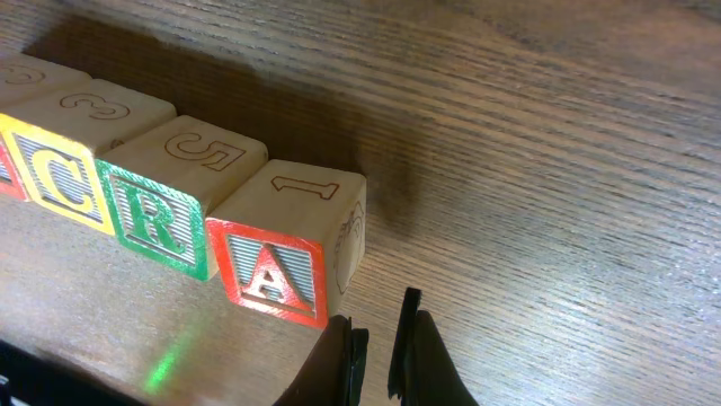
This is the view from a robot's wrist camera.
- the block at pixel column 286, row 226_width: 4 cm
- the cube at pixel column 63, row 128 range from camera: 9 cm
